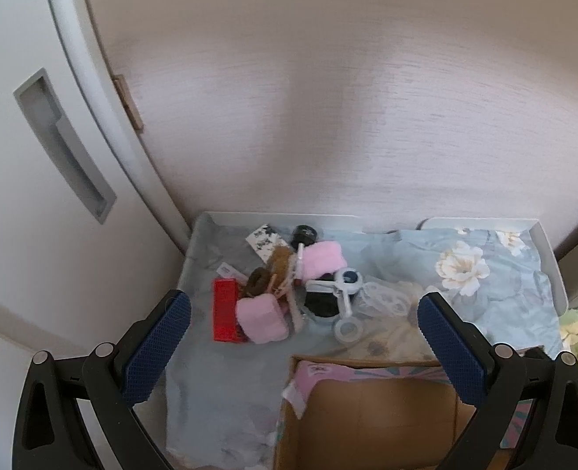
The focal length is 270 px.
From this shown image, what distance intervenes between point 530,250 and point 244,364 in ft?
1.873

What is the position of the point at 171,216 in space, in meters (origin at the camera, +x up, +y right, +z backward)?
(0.030, -0.194, -0.415)

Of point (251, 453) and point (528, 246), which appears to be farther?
point (528, 246)

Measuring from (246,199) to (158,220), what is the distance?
15.5 centimetres

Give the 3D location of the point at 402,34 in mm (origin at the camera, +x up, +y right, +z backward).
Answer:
(188, 103, -185)

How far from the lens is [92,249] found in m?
0.265

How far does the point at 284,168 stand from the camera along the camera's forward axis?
350 mm

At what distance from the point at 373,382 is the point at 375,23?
0.400 meters

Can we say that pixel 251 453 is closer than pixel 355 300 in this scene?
Yes

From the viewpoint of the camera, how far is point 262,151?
13.01 inches

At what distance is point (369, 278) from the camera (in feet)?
1.301

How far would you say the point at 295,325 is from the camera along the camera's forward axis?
358mm

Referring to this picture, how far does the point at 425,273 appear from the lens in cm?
38.9

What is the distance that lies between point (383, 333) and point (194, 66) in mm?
410

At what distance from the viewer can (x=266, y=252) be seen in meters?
0.427

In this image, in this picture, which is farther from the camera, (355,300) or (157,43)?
(355,300)

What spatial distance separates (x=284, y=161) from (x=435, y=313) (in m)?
0.290

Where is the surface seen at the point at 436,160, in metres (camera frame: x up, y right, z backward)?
(0.096, 0.187, -0.300)

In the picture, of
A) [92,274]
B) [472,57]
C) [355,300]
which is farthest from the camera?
[355,300]

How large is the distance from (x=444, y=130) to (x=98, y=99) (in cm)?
41.0

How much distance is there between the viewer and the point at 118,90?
24.9 cm

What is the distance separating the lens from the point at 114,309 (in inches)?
11.94

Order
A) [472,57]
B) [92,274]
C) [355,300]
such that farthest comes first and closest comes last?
[355,300] → [92,274] → [472,57]
